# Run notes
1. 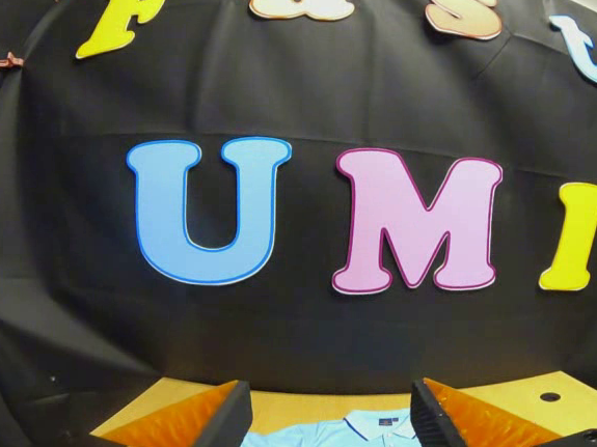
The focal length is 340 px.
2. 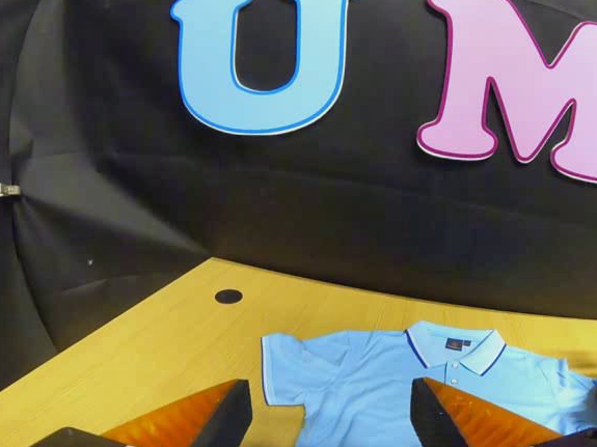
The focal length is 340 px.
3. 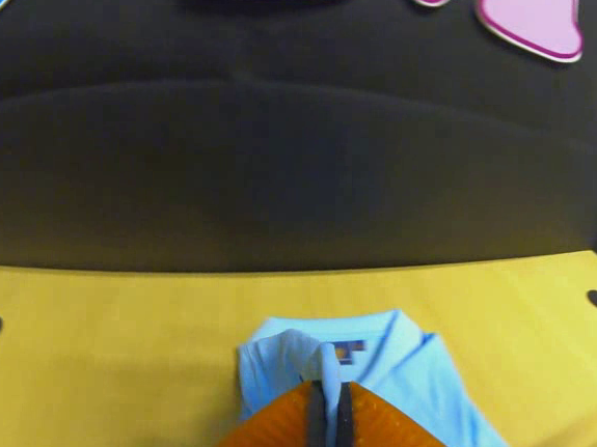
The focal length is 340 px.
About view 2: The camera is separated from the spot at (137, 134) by 58.1 cm.
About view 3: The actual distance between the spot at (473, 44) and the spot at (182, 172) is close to 25.5 cm.
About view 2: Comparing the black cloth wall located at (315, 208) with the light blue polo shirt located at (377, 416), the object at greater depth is the black cloth wall.
